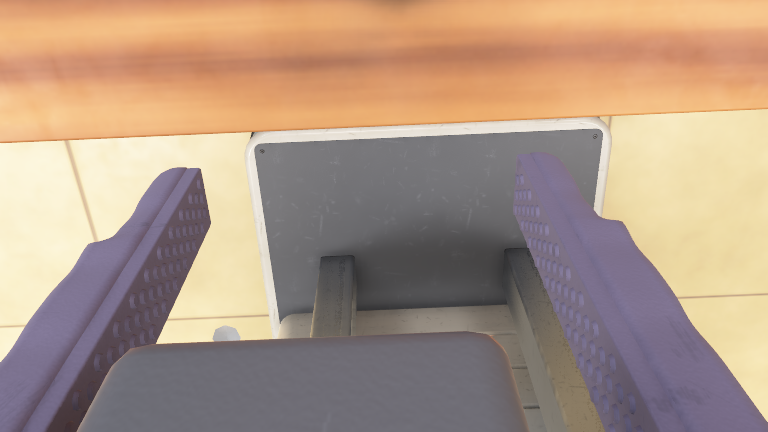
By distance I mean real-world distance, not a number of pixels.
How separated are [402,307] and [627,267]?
3.251 feet

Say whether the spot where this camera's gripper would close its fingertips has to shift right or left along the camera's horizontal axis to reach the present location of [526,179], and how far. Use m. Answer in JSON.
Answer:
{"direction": "right", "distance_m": 0.040}

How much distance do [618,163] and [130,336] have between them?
1209mm

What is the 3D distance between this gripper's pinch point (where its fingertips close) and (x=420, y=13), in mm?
195

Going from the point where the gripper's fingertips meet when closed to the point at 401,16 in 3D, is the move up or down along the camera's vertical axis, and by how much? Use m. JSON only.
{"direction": "up", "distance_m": 0.097}

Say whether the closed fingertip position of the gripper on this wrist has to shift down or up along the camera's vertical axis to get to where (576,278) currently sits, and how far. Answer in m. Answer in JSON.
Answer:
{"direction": "down", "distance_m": 0.018}

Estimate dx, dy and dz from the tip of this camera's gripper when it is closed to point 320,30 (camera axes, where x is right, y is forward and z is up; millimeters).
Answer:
(-27, 169, 91)

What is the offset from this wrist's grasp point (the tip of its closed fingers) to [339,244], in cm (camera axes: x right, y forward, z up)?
(-6.6, 86.4, -5.3)

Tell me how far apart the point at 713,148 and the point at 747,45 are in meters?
0.957

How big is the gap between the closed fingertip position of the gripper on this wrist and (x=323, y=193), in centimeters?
82.5

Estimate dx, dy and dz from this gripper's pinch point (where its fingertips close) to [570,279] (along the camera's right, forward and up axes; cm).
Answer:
(4.1, -4.9, -1.9)

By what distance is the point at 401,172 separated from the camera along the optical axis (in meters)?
0.974

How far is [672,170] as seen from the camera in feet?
4.011

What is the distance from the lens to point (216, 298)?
134.8 cm

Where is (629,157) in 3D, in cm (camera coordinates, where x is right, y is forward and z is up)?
(46.4, 120.8, 11.1)

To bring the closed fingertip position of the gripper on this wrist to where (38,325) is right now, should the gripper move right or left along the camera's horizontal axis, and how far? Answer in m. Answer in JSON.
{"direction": "left", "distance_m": 0.051}

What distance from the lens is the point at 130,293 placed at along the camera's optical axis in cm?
11.6

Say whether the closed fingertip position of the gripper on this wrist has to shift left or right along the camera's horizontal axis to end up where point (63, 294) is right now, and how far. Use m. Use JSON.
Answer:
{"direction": "left", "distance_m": 0.051}

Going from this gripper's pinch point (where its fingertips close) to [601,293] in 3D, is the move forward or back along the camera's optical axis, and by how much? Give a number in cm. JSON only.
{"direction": "back", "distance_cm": 5.9}

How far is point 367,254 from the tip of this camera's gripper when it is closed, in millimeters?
877
